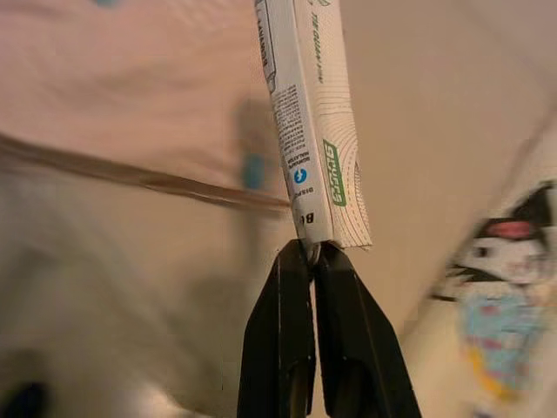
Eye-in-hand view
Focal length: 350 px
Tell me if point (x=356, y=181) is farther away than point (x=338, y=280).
Yes.
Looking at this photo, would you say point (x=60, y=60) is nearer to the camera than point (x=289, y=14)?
No.
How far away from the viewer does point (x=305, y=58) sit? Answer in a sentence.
Seen from the camera, point (x=305, y=58) lies at a depth of 114 millimetres.
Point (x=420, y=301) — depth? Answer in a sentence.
Point (x=420, y=301) is at a depth of 399 millimetres.
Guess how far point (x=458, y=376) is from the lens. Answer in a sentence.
Point (x=458, y=376) is at a depth of 333 millimetres.
